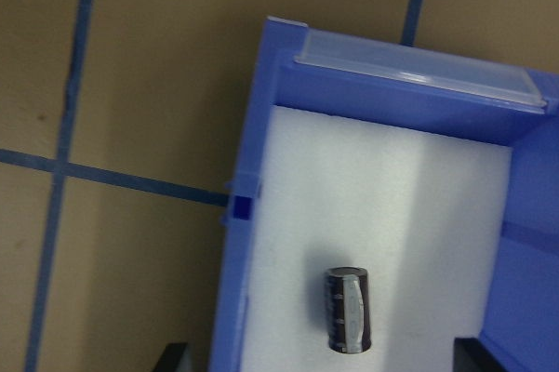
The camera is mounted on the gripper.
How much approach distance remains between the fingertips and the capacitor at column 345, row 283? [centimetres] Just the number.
12

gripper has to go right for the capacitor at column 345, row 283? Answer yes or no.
yes

